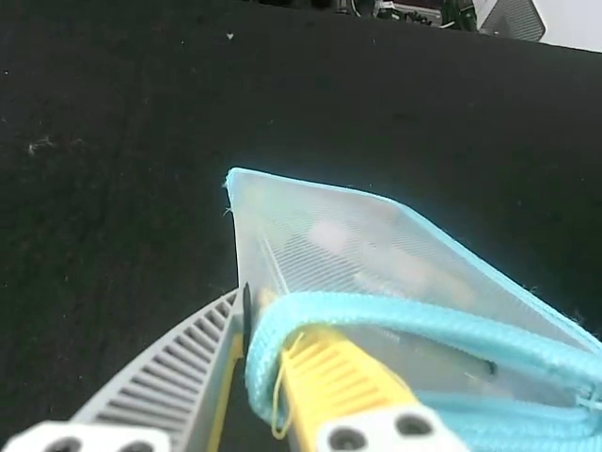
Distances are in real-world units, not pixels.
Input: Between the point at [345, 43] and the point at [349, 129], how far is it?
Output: 0.113 m
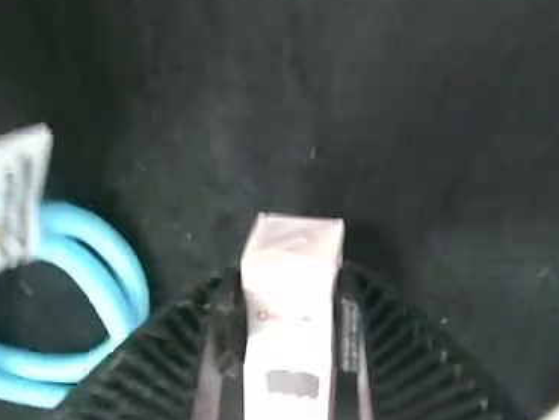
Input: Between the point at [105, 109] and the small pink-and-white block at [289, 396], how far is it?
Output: 0.066 m
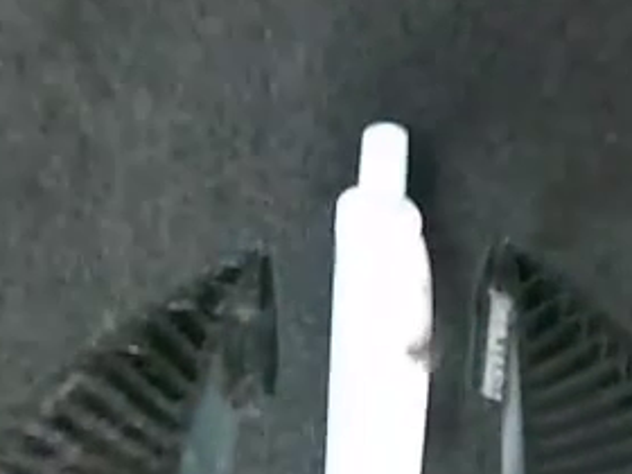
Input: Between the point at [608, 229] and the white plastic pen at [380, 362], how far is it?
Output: 0.037 m
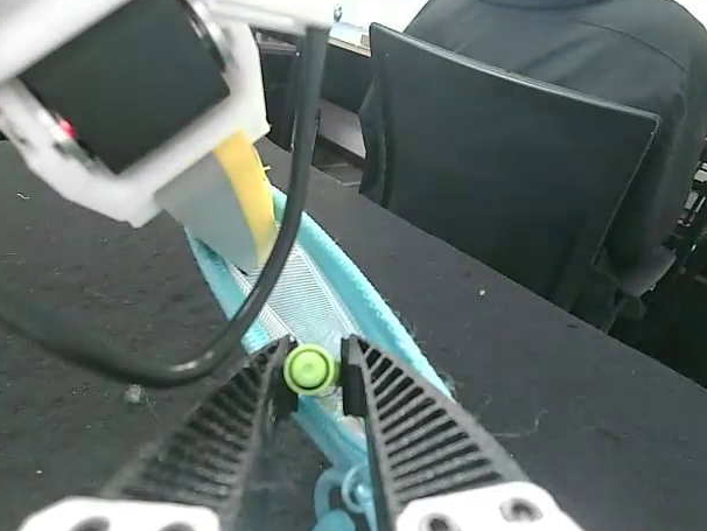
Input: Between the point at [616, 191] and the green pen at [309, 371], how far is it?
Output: 0.624 m
